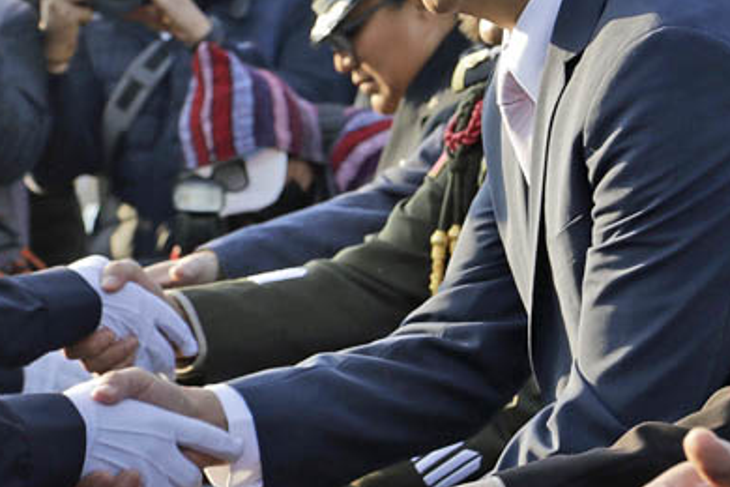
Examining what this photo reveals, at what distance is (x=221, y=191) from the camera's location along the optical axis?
5.00 meters

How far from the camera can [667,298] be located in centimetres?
261

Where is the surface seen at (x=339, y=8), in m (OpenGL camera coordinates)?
(-0.06, 0.55, -4.45)

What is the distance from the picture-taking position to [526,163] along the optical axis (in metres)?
2.94

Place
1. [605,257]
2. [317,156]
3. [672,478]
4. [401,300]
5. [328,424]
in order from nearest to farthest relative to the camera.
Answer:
[672,478], [605,257], [328,424], [401,300], [317,156]

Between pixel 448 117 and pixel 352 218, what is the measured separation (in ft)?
1.16

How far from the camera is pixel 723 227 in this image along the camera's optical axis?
262 centimetres

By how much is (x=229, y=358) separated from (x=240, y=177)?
1.17 metres

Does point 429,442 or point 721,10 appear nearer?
point 721,10

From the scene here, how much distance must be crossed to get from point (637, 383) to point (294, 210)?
2.61 metres

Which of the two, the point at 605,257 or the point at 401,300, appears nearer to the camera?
the point at 605,257

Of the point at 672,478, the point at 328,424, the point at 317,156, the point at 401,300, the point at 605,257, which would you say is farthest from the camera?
the point at 317,156

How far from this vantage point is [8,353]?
3677 millimetres

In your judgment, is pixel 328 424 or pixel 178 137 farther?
pixel 178 137

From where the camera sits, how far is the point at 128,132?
5231 millimetres

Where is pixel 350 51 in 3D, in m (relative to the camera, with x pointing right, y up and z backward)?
(-0.03, 0.46, -4.59)

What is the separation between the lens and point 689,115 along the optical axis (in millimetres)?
2630

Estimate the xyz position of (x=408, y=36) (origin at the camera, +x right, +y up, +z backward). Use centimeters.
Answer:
(10, 49, -454)

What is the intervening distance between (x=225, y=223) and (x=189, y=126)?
0.30 meters

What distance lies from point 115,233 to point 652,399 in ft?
9.61

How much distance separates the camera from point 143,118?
5.21 meters

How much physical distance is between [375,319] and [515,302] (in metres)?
0.72

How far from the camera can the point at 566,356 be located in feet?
9.52
